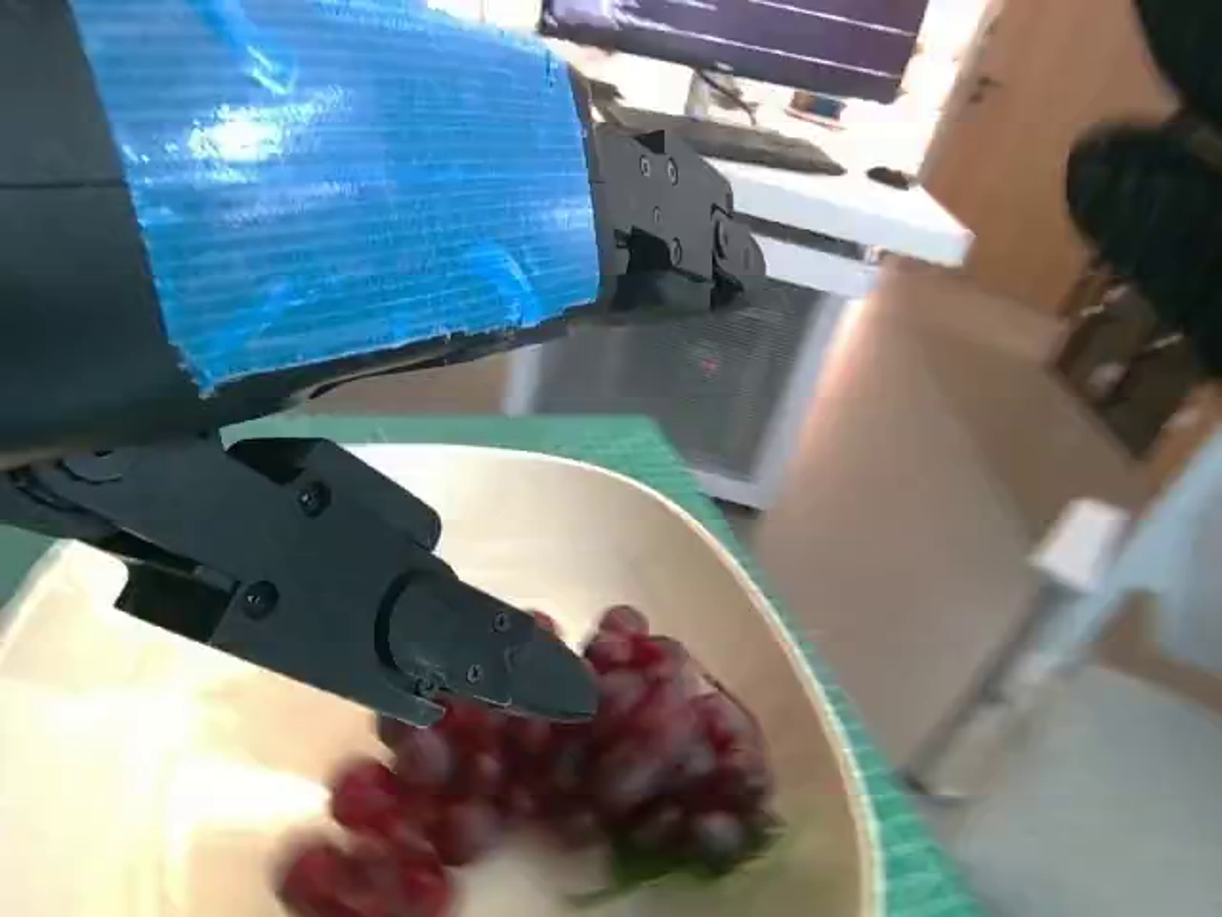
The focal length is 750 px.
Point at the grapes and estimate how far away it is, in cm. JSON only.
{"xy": [631, 755], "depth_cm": 21.4}
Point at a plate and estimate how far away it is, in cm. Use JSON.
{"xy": [573, 516], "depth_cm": 31.6}
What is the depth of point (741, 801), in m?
0.219
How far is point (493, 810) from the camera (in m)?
0.209
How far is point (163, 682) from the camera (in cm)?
23.4
